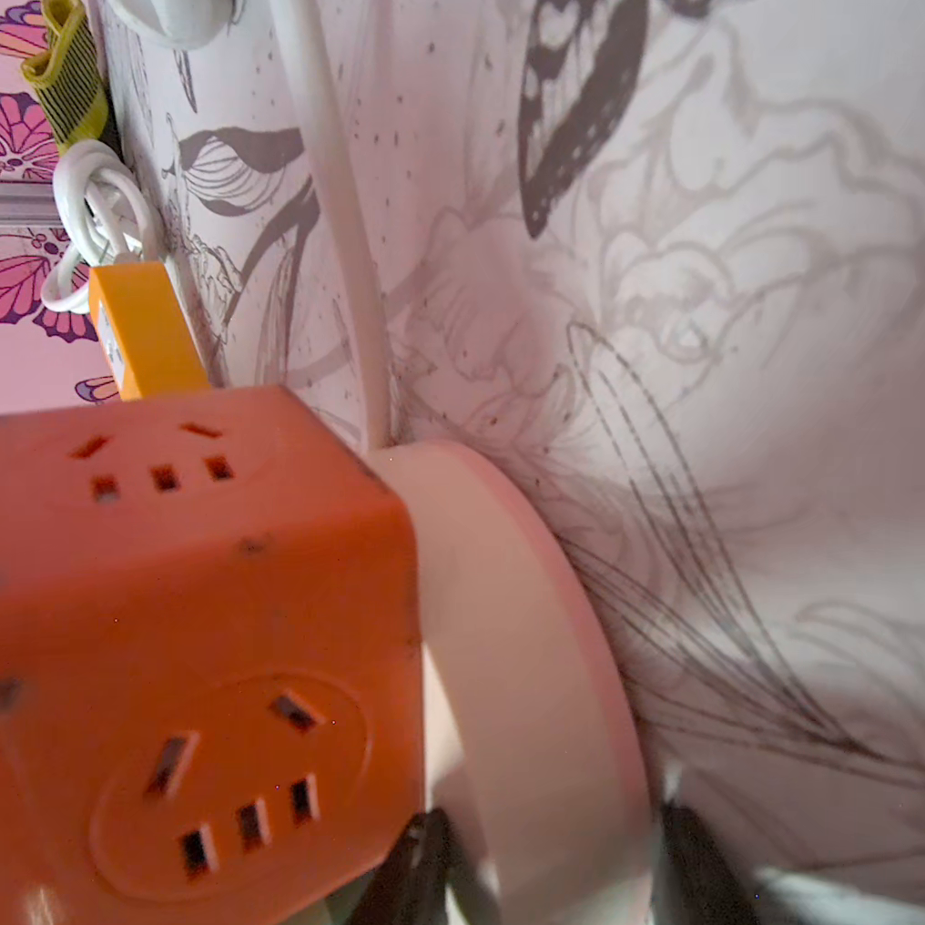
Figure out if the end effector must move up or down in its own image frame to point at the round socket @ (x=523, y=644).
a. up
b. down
a.
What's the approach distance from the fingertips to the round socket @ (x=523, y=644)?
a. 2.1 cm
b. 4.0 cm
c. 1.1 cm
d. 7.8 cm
c.
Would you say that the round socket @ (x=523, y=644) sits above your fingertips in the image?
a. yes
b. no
a.
